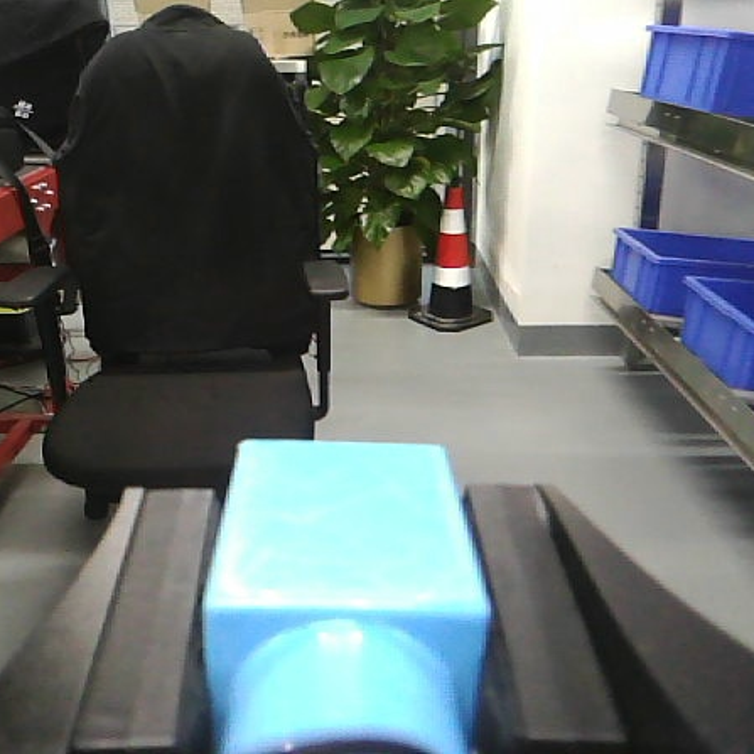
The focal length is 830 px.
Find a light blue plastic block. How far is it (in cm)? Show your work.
Pixel: (348, 601)
Opposite edges: (204, 597), (486, 597)
Apparent size = 486 - 204 = 282 px
Physical size: about 2.8 cm
Depth = focal length * physical size / apparent size = 830 * 2.8 / 282 = 8.2 cm
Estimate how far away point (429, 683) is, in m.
0.079
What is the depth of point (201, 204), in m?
1.723
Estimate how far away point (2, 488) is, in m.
2.035
